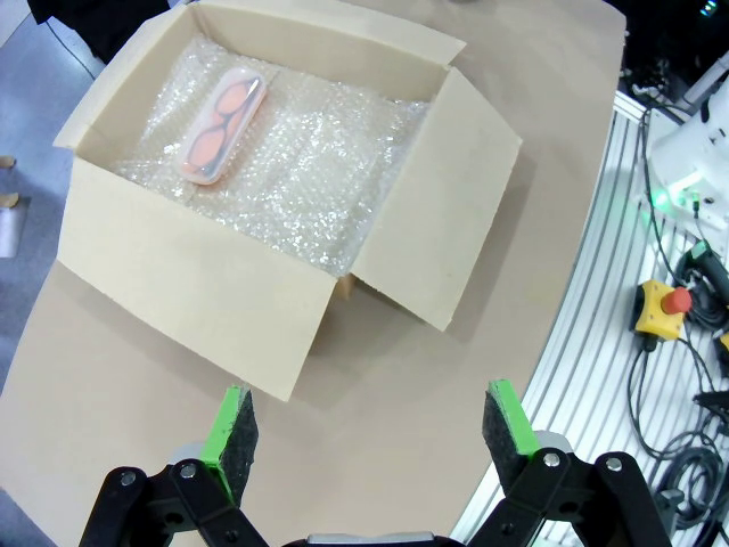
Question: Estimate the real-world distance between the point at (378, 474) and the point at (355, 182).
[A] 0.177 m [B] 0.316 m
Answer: [B]

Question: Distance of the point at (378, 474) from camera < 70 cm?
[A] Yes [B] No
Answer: [A]

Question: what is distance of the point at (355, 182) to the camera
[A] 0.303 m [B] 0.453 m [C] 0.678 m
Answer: [B]

